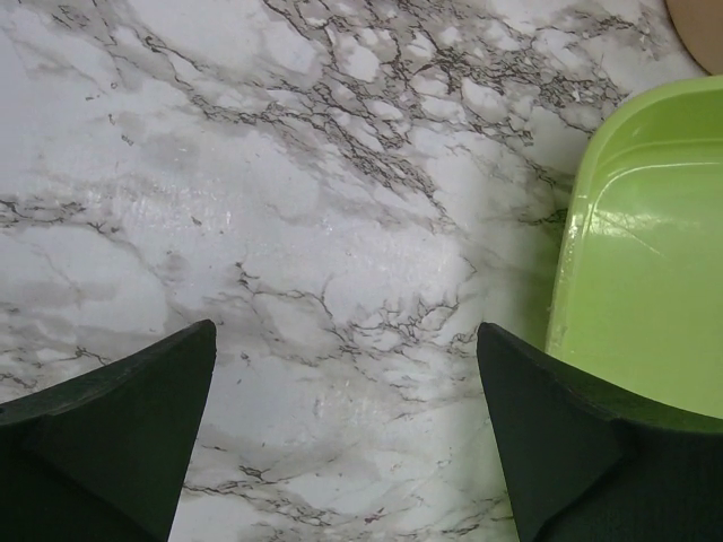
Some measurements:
Question: Camera distance of the point at (x=32, y=226) (cm)? Answer in JSON.
Answer: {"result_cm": 22.0}

Question: what is distance of the point at (x=214, y=274) to the camera
I need it in cm. Answer in JSON.
Answer: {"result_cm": 25.0}

Question: What depth would a depth sensor at the camera report for the point at (x=130, y=399) (cm)? Answer in JSON.
Answer: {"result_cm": 9.4}

Question: Determine the distance from the point at (x=617, y=351) to the point at (x=662, y=150). I need it in cm. Answer in JSON.
Answer: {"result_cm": 14.4}

Question: At what distance from the camera does the point at (x=690, y=261) appear (cm)? Answer in JSON.
Answer: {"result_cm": 31.4}

Question: What depth does the camera see the point at (x=428, y=134) at (cm)? Answer in JSON.
Answer: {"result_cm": 29.3}

